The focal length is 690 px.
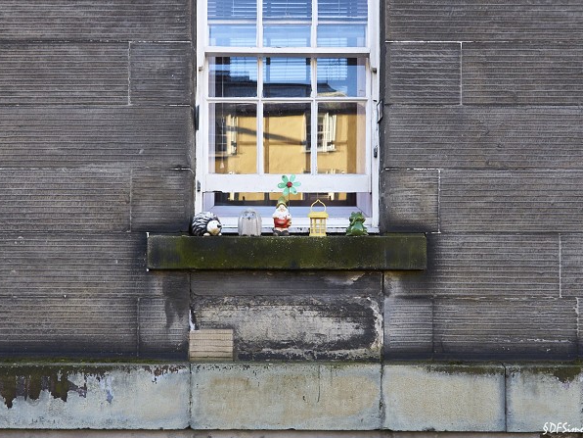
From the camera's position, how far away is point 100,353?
16.9 feet

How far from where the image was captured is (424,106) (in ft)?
17.0

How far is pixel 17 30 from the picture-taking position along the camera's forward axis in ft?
17.0

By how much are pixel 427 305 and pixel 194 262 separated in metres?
1.76

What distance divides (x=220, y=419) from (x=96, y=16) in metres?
3.15

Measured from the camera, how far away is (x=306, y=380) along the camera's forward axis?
506 cm

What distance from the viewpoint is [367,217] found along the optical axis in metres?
5.47

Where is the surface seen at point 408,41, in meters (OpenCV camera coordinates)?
(0.88, -1.33, 5.19)

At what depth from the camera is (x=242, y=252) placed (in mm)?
5059

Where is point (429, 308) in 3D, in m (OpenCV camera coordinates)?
(1.03, 0.66, 5.15)

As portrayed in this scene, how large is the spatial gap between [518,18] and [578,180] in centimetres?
130

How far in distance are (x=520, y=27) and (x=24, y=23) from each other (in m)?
3.74

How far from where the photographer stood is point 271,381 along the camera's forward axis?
506 centimetres

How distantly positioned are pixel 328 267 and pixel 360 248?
0.27m

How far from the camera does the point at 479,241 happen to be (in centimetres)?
517

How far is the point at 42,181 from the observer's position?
5.17m

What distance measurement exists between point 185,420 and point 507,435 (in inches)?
93.9

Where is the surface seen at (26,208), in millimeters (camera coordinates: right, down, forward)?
(-1994, -81, 5179)
